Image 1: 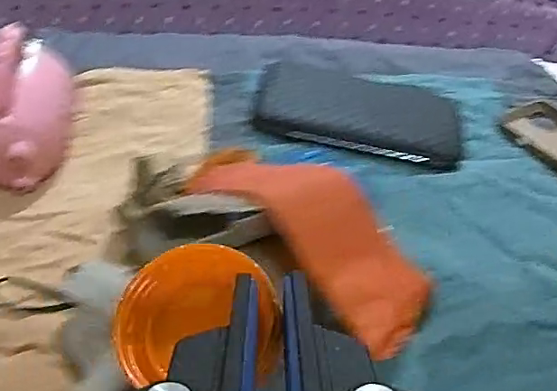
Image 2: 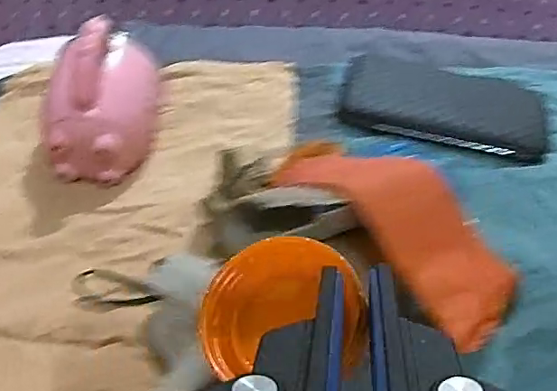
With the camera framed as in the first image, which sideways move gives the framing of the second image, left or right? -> left
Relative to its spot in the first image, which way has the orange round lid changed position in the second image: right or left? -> right
